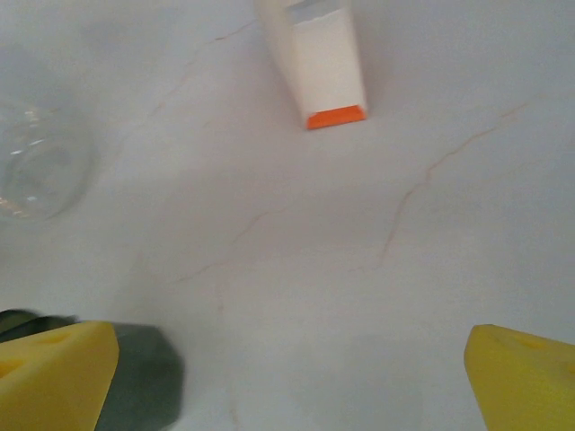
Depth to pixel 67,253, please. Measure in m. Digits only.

0.315

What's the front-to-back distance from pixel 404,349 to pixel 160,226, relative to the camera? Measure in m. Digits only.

0.072

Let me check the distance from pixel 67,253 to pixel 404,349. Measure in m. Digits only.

0.292

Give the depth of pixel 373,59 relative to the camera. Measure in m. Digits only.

0.321

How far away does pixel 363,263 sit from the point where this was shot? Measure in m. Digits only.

0.259

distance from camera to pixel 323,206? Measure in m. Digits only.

0.281

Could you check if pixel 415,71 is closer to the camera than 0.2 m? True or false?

false

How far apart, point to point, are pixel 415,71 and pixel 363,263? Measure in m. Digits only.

0.179

